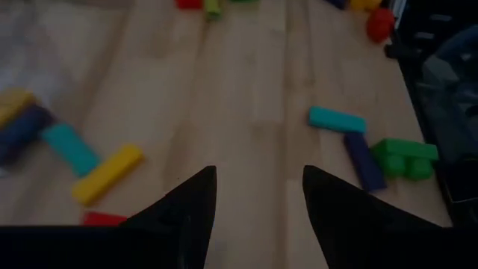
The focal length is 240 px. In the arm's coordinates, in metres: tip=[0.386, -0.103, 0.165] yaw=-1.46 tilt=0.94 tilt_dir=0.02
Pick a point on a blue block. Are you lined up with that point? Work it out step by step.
Blue block: at (331, 119)
Going straight down, the gripper lands at: (231, 244)
Gap right in the picture ≈ 0.125 m
Gap up in the picture ≈ 0.149 m
Picture right, in the arm's axes = (cos(yaw), sin(yaw)) = (cos(-1.46), sin(-1.46)) = (0.111, -0.994)
Picture up, in the arm's axes = (-sin(yaw), cos(yaw)) = (0.994, 0.111)
Move = gap right × picture right + gap up × picture up = 0.125 × (0.111, -0.994) + 0.149 × (0.994, 0.111) = (0.162, -0.108) m
Target = tip + move = (0.386, -0.103) + (0.162, -0.108) = (0.548, -0.211) m
Length of the move = √(0.162² + (-0.108)²) = 0.195 m
Lined up (within 0.02 m)? 0.195 ≥ 0.02, so no
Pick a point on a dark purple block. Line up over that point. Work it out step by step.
Dark purple block: at (367, 170)
Going straight down, the gripper lands at: (231, 244)
Gap right in the picture ≈ 0.159 m
Gap up in the picture ≈ 0.080 m
Picture right, in the arm's axes = (cos(yaw), sin(yaw)) = (cos(-1.46), sin(-1.46)) = (0.111, -0.994)
Picture up, in the arm's axes = (-sin(yaw), cos(yaw)) = (0.994, 0.111)
Move = gap right × picture right + gap up × picture up = 0.159 × (0.111, -0.994) + 0.080 × (0.994, 0.111) = (0.097, -0.149) m
Target = tip + move = (0.386, -0.103) + (0.097, -0.149) = (0.483, -0.252) m
Length of the move = √(0.097² + (-0.149)²) = 0.178 m
Lined up before the move (within 0.02 m)? 0.178 ≥ 0.02, so no
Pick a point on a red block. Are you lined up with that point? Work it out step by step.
Red block: at (95, 219)
Going straight down, the gripper lands at: (231, 244)
Gap right in the picture ≈ -0.125 m
Gap up in the picture ≈ 0.013 m
Picture right, in the arm's axes = (cos(yaw), sin(yaw)) = (cos(-1.46), sin(-1.46)) = (0.111, -0.994)
Picture up, in the arm's axes = (-sin(yaw), cos(yaw)) = (0.994, 0.111)
Move = gap right × picture right + gap up × picture up = -0.125 × (0.111, -0.994) + 0.013 × (0.994, 0.111) = (-0.001, 0.126) m
Target = tip + move = (0.386, -0.103) + (-0.001, 0.126) = (0.385, 0.023) m
Length of the move = √((-0.001)² + 0.126²) = 0.126 m
Lined up (within 0.02 m)? 0.126 ≥ 0.02, so no
